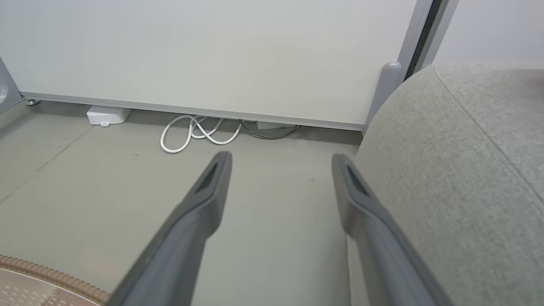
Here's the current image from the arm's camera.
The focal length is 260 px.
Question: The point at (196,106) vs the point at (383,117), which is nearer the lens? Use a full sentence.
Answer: When the point at (196,106) and the point at (383,117) are compared by distance to the camera, the closer is the point at (383,117).

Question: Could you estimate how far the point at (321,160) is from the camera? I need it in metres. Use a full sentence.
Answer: The point at (321,160) has a depth from the camera of 0.630 m.

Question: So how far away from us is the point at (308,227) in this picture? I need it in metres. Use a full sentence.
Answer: The distance between the lens and the point at (308,227) is 0.486 m.

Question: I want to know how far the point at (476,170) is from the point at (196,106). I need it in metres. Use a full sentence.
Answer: Going straight from the point at (476,170) to the point at (196,106) covers 0.605 m.

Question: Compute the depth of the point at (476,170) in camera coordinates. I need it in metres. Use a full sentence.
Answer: From the look of it, the point at (476,170) is 0.146 m from the camera.

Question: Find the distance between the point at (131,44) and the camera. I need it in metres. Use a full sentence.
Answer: The point at (131,44) has a depth from the camera of 0.562 m.

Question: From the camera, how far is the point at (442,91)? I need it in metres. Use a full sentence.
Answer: The range from the camera to the point at (442,91) is 0.215 m.

